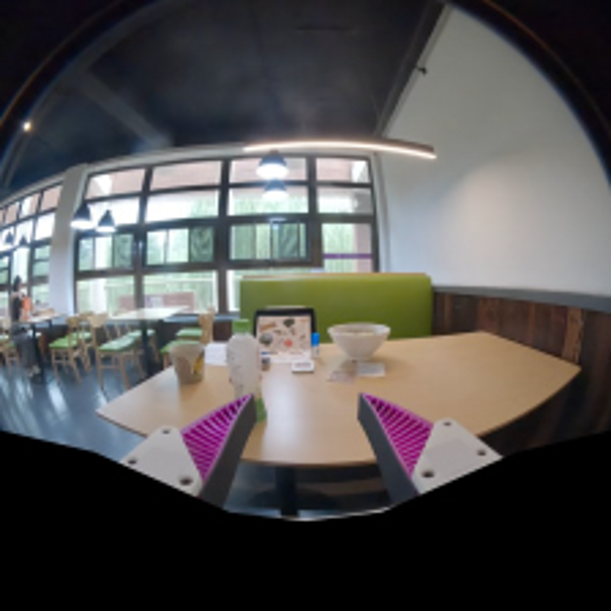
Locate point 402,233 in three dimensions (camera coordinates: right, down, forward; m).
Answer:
(1.166, -0.864, 2.636)

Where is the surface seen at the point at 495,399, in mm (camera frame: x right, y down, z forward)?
(395, 198, 344)

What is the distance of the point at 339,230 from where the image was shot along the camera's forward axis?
3.419 m

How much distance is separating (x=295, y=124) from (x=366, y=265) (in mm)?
2395

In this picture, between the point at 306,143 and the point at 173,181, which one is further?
the point at 173,181

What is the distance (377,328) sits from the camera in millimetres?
791

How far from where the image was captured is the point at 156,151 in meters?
2.508

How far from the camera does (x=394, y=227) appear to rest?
113.52 inches

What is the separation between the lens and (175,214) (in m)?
3.029

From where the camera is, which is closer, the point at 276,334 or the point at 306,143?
the point at 276,334

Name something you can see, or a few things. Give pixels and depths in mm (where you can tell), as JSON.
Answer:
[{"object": "white bowl", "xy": [358, 342], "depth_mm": 673}, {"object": "smaller pale container", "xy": [244, 355], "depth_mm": 373}, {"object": "long hanging lamp", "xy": [334, 145]}, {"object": "bench", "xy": [336, 298], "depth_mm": 1491}]

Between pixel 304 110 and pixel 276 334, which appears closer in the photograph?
pixel 276 334

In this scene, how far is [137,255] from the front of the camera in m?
2.906

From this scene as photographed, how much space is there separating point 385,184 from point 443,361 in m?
3.093

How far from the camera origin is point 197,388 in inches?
20.47

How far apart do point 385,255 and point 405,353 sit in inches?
107.89

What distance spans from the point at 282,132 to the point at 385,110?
60.83 inches

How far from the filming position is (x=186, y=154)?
110.06 inches
